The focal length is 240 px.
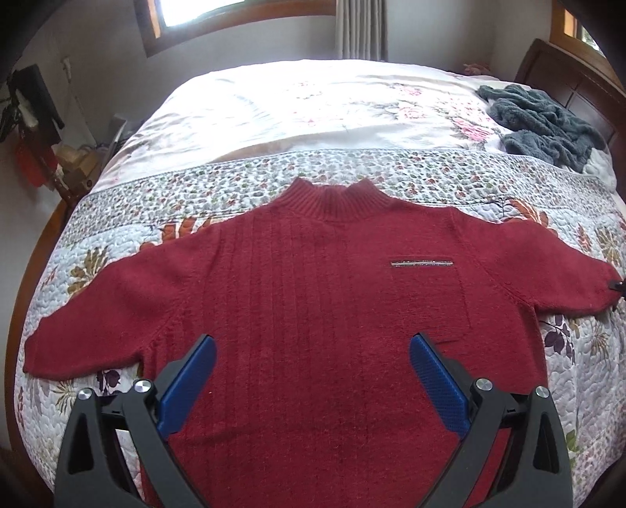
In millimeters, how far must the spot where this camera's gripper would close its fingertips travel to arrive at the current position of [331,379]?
101

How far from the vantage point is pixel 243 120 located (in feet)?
1.783

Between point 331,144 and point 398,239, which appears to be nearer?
point 398,239

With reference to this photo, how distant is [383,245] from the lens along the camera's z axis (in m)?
0.287

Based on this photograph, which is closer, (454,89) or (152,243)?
(152,243)

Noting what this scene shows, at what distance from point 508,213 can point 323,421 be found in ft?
1.366

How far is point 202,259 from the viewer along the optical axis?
0.937ft

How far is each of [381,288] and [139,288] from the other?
29.7 cm

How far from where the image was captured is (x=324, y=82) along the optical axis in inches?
26.65

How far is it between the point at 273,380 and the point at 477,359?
0.213 meters

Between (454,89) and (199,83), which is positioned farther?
(199,83)

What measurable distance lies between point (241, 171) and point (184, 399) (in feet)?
1.370

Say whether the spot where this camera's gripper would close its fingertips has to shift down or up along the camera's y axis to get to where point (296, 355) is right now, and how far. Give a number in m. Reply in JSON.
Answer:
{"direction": "down", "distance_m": 0.049}

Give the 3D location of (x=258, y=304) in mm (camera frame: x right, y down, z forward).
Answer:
(-59, 41, 249)

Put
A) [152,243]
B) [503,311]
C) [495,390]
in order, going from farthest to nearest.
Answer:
[152,243]
[503,311]
[495,390]

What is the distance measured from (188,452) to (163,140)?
2.410 feet

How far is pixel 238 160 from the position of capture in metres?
0.432

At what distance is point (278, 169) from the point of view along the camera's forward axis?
1.313ft

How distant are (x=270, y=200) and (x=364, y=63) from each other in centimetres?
100.2

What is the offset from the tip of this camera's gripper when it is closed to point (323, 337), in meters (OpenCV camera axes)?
(0.010, 0.034, 0.095)

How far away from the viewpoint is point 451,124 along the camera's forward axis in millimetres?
480

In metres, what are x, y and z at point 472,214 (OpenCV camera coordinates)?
(0.264, -0.086, 0.331)

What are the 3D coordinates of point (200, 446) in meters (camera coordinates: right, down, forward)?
(-0.106, 0.171, 0.161)

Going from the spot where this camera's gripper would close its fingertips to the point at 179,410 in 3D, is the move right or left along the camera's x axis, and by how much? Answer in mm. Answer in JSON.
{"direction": "left", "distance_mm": 50}

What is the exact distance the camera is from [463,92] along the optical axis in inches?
24.72

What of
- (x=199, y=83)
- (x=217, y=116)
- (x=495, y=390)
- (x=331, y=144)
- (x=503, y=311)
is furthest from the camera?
(x=199, y=83)

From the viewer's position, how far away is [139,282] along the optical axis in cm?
25.7
